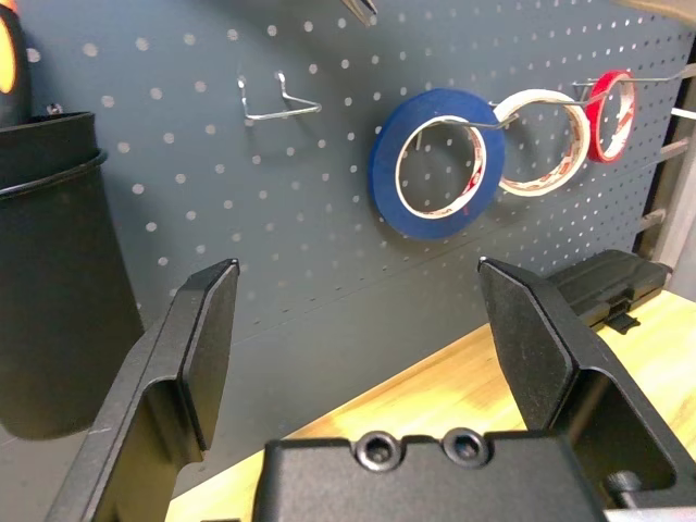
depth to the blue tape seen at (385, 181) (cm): 32.5
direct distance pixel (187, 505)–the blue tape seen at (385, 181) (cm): 30.5
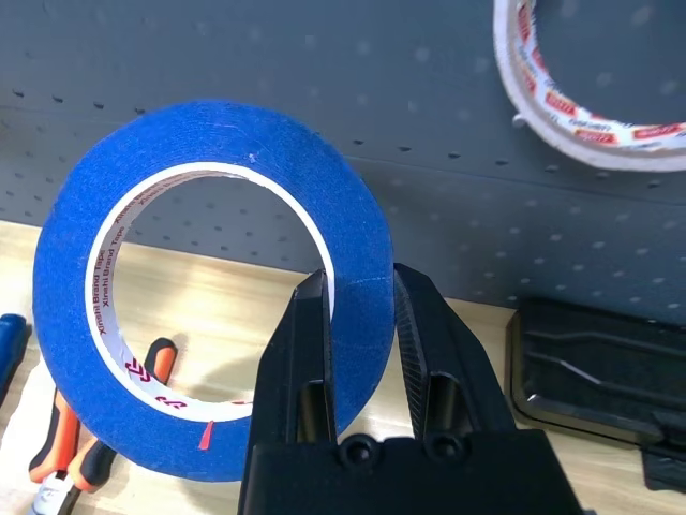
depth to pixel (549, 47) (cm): 16.3
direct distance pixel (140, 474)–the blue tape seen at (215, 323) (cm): 10.5
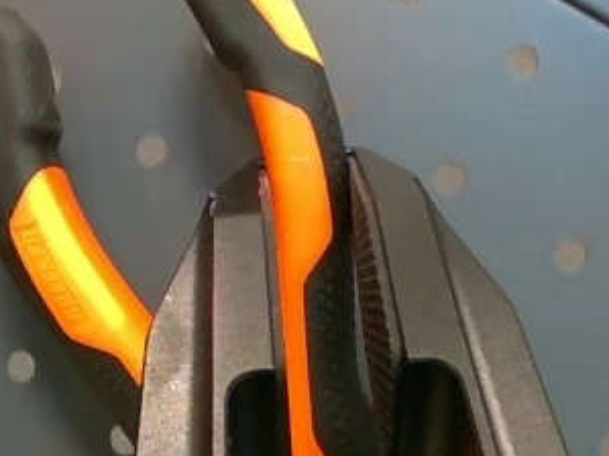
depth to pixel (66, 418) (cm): 17.1
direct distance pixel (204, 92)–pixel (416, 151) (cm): 4.4
